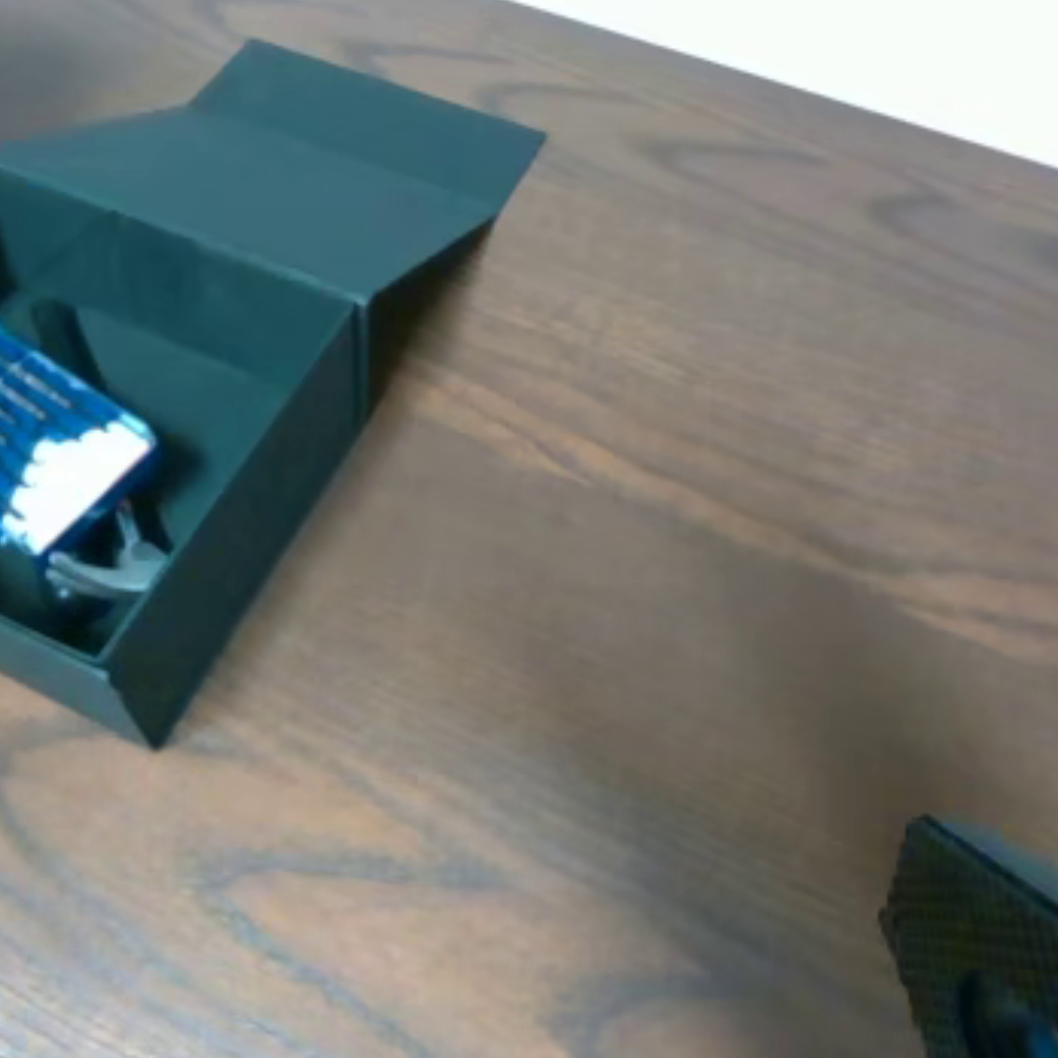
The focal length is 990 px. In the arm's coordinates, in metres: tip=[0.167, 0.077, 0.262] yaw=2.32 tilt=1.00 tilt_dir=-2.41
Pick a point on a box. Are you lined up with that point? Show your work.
Box: pixel (218, 227)
Where the gripper would land if lowered vertically: below the picture
Offset right in the picture ≈ -0.081 m
Offset up in the picture ≈ 0.323 m
Picture right, in the arm's axes = (cos(yaw), sin(yaw)) = (cos(2.32), sin(2.32)) = (-0.681, 0.732)
Picture up, in the arm's axes = (-sin(yaw), cos(yaw)) = (-0.732, -0.681)
Move = offset right × picture right + offset up × picture up = -0.081 × (-0.681, 0.732) + 0.323 × (-0.732, -0.681) = (-0.181, -0.279) m
Target = tip + move = (0.167, 0.077) + (-0.181, -0.279) = (-0.014, -0.202) m
Length of the move = √((-0.181)² + (-0.279)²) = 0.333 m
Lined up (within 0.02 m)? 0.333 ≥ 0.02, so no
